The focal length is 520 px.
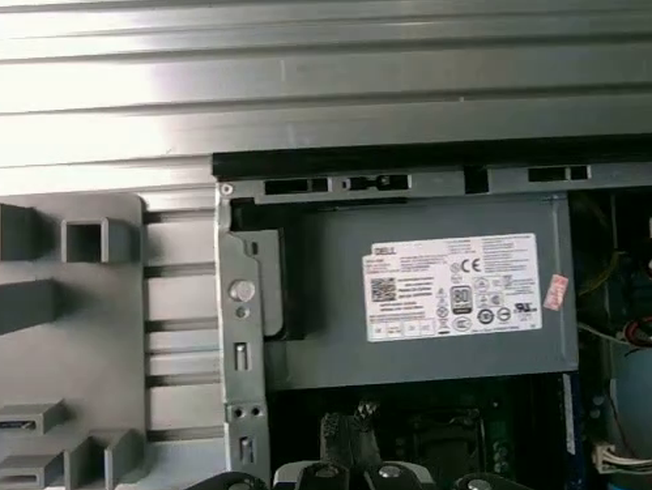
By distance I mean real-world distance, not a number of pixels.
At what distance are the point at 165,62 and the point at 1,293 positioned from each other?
7.69 inches

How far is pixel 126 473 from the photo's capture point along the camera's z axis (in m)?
0.36

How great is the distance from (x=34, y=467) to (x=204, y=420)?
0.372 feet

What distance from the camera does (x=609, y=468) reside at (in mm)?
353

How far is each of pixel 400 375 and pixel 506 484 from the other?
0.12 m

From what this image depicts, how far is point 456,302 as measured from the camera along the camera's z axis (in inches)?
8.96

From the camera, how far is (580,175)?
0.22 meters

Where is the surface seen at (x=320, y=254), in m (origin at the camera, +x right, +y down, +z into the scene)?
(-0.002, 0.004, 0.223)

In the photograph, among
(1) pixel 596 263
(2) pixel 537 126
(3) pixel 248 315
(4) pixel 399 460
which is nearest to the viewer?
(3) pixel 248 315

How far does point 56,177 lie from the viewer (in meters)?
0.37

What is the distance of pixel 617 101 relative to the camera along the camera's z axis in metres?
0.39

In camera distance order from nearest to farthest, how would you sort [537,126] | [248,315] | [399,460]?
[248,315] < [399,460] < [537,126]

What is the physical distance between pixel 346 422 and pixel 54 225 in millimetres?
297

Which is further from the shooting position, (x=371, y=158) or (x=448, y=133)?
(x=448, y=133)

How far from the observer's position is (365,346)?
0.23 m

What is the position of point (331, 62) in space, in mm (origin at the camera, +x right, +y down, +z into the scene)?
(4, -137, 384)

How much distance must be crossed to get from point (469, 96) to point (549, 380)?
0.21 metres

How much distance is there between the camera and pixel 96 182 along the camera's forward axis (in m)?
0.37

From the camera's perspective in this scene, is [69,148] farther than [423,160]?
Yes

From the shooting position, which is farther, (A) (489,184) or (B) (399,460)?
(B) (399,460)

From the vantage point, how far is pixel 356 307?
0.23 m

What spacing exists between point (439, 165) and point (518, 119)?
0.680 feet

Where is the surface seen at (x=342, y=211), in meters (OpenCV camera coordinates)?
(0.007, -0.015, 0.225)
